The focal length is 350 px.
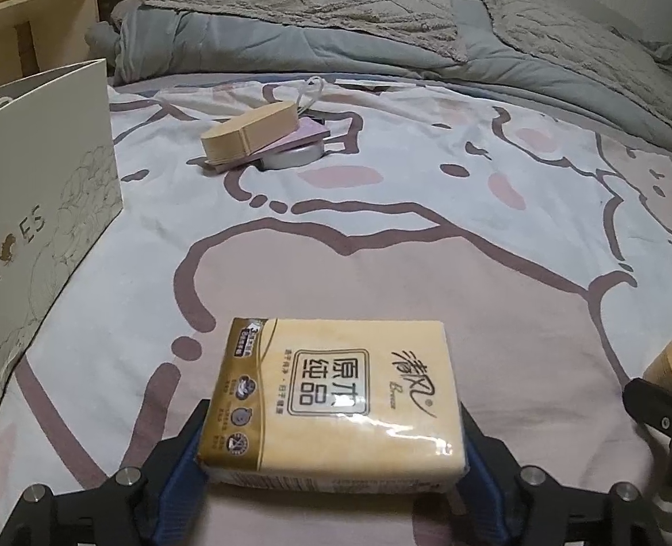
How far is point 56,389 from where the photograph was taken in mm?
113

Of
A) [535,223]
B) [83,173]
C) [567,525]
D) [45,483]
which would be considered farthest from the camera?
[535,223]

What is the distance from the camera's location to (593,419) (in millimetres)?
109

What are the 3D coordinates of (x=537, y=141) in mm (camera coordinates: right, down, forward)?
(226, -154, 334)

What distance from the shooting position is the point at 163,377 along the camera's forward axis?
12.3 centimetres

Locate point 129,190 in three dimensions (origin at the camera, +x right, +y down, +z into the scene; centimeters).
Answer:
(-16.1, -7.0, 24.0)

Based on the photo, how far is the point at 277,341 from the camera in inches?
4.24

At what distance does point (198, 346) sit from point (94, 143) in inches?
6.00

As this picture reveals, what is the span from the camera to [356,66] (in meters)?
0.599

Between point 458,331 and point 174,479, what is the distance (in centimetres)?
12.2

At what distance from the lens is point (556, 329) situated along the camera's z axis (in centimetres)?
14.7

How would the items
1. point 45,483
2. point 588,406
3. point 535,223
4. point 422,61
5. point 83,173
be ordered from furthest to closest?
point 422,61 > point 535,223 > point 83,173 > point 588,406 > point 45,483

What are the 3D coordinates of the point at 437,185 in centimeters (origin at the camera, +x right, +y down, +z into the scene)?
(7.4, -6.5, 24.6)

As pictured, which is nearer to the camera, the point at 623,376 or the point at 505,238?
the point at 623,376

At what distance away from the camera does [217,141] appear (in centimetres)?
23.8

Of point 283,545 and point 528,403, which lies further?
point 528,403

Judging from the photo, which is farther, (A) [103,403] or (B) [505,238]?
(B) [505,238]

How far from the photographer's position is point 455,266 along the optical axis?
0.576 feet

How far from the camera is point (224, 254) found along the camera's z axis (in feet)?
0.596

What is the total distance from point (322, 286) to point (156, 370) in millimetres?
83

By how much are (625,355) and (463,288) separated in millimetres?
100

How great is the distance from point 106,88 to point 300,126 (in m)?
0.168

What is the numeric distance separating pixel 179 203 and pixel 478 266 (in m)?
0.194
